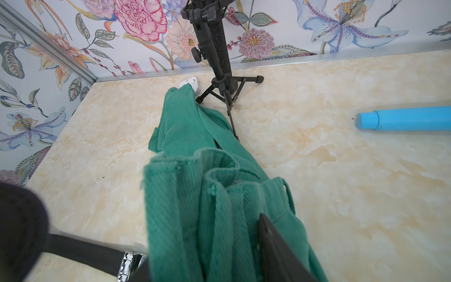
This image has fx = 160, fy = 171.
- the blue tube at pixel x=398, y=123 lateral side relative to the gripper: Right
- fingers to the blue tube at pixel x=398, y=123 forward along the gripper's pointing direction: 15.8 cm
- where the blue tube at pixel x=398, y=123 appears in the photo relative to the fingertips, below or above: Above
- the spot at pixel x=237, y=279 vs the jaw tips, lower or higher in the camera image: Lower
